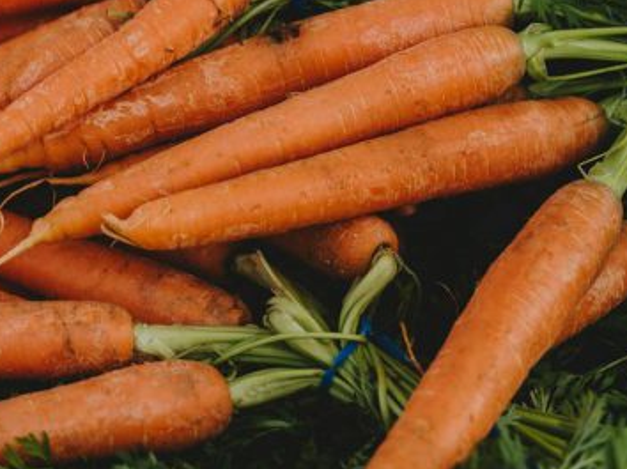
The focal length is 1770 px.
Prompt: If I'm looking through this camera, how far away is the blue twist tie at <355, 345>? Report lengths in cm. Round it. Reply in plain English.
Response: 51 cm, roughly.

